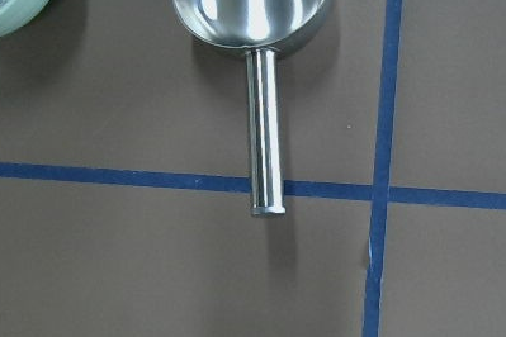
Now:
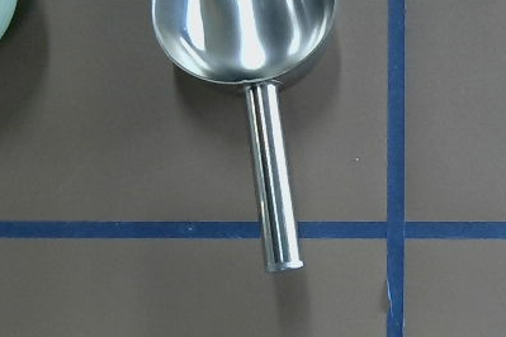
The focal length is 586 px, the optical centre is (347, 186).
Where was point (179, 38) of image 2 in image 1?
[194, 8]
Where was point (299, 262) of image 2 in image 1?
[281, 208]
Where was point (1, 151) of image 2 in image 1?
[41, 104]
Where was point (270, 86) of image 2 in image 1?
[269, 52]
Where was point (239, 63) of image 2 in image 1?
[244, 33]
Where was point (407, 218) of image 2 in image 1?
[392, 183]
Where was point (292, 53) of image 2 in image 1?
[293, 26]
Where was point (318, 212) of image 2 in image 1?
[311, 172]
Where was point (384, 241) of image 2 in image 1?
[369, 203]
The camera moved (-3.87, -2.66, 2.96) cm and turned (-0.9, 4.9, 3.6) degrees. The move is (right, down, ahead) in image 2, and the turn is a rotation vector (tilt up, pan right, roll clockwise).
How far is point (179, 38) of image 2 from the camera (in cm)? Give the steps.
Match in image 1: (194, 8)
Lens distortion: small
Corrected for the turn = (194, 8) rotated by (0.9, -4.9, -3.6) degrees = (127, 5)
Parallax in x = 127 - 179 = -52 px
Pixels from centre = 127 - 347 = -220 px
Depth = (focal length · move right - pixels from centre · move ahead) / parallax = (586 · (-3.87) - (-220) · 2.96) / (-52) = (-2267.82 - (-651.2)) / (-52) = -1616.62 / (-52) = 31.1 cm
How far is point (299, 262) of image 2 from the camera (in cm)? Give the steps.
Match in image 1: (281, 208)
Lens distortion: small
Corrected for the turn = (281, 208) rotated by (0.9, -4.9, -3.6) degrees = (231, 205)
Parallax in x = 231 - 299 = -68 px
Pixels from centre = 231 - 347 = -116 px
Depth = (focal length · move right - pixels from centre · move ahead) / parallax = (586 · (-3.87) - (-116) · 2.96) / (-68) = (-2267.82 - (-343.36)) / (-68) = -1924.46 / (-68) = 28.3 cm
